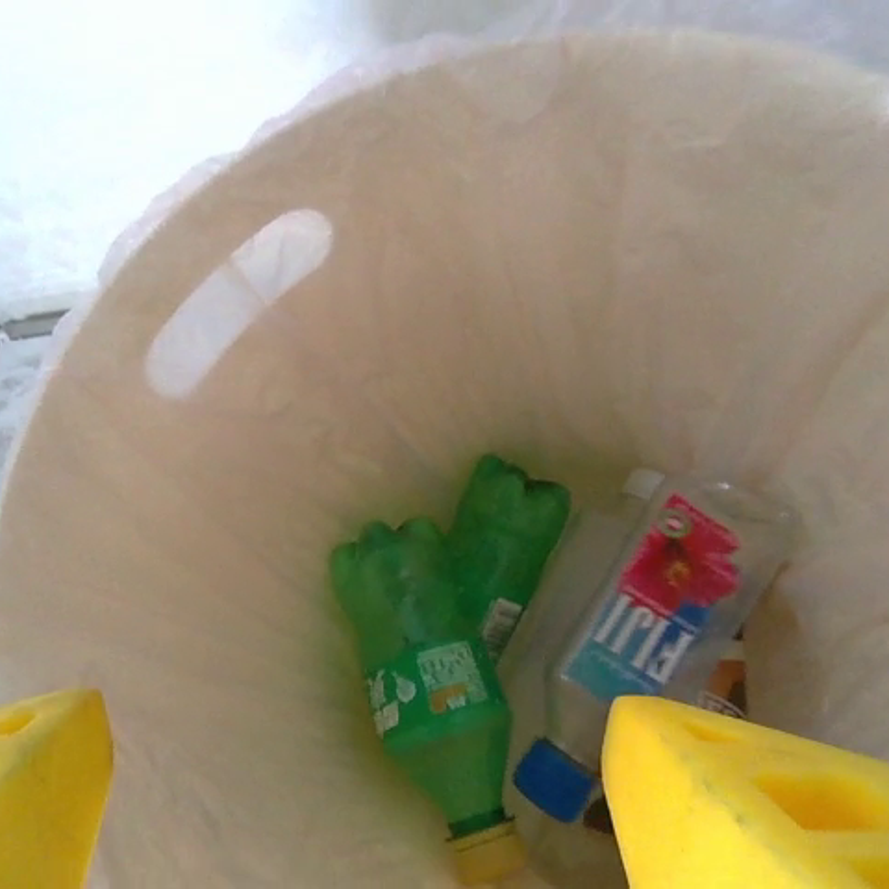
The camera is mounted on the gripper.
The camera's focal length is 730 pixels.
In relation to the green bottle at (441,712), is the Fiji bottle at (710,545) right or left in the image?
Right.

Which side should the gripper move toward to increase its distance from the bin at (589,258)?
Left.

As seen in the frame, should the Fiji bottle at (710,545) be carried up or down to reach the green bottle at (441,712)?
Down.

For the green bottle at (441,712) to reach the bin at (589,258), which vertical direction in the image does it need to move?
Up.

